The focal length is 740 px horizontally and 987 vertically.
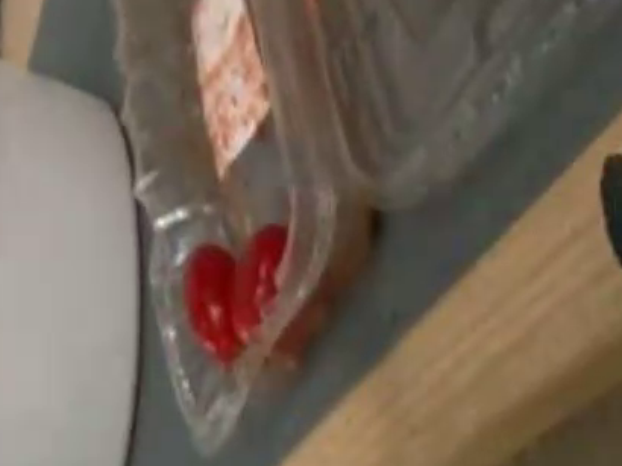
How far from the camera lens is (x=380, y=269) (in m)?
0.205

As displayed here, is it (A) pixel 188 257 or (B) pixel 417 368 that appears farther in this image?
(A) pixel 188 257

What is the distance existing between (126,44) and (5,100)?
84 millimetres

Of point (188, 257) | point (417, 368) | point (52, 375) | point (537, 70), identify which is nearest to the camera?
point (537, 70)

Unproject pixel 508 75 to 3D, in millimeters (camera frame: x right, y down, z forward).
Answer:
(42, -26, 166)

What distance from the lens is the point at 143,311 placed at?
360 millimetres

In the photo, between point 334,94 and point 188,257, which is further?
point 188,257

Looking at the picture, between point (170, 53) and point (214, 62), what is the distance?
36mm

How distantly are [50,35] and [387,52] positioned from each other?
45.9 cm

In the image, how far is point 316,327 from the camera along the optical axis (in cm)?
22.6

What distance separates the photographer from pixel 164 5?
0.312 metres

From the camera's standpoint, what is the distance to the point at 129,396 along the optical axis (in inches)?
13.93

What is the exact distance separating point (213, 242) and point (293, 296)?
0.235ft

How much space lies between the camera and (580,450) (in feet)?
3.853

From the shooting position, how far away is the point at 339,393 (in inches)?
8.61

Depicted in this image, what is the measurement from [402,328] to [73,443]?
0.204 m

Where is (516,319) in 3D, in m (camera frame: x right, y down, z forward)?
(0.043, 0.014, 0.166)

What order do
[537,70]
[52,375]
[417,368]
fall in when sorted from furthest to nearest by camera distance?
[52,375]
[417,368]
[537,70]

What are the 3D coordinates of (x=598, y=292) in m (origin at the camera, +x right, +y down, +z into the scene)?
(0.055, 0.008, 0.150)

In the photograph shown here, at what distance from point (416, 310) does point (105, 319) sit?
196mm

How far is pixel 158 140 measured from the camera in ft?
0.904

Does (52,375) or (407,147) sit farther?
(52,375)

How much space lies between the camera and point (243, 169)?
252mm
